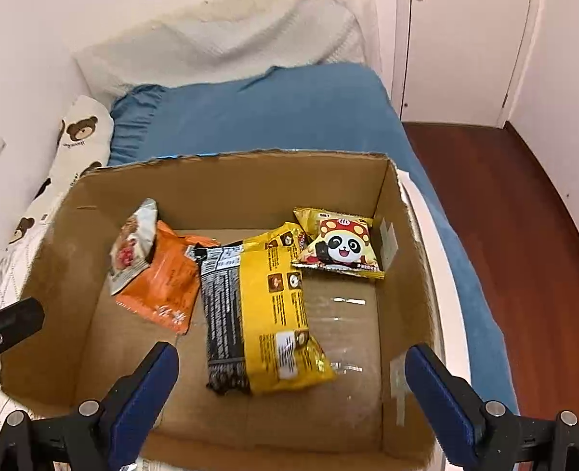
Q1. camera to the dark wooden floor near <510, 224> distance pls
Use inches.
A1. 47.5 in.

Q2. How far back from the lens is the panda packet near <341, 246>? Use inches.
A2. 10.2 in.

Q3. What's the as-the-crow-flies distance from the black packet near <221, 316> to the open cardboard box near <409, 273>? Use inches.
A3. 6.1 in.

Q4. Does the blue bedsheet near <283, 114> sit beyond the 20 in mark from the camera? Write 1 for yes and 0 for no.
A4. 1

Q5. Next, the distance between the white oat-bar packet near <132, 248> and the panda packet near <341, 246>. Use inches.
A5. 8.0 in.

